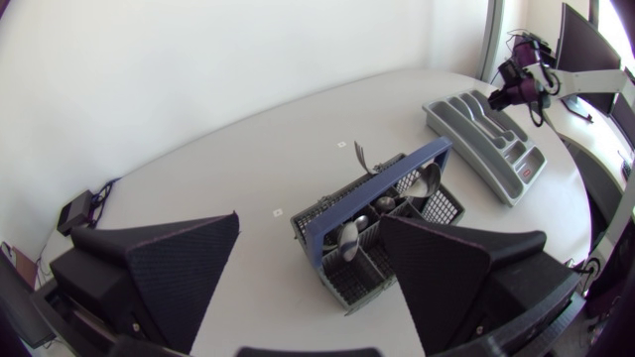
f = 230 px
depth of point (249,79): 64.0 centimeters
depth of point (427,59): 84.6 centimeters
depth of point (340,131): 59.9 centimeters
depth of point (458,164): 46.3 centimeters
depth of point (314,181): 49.5 centimeters
depth of point (317,18): 58.5 centimeters
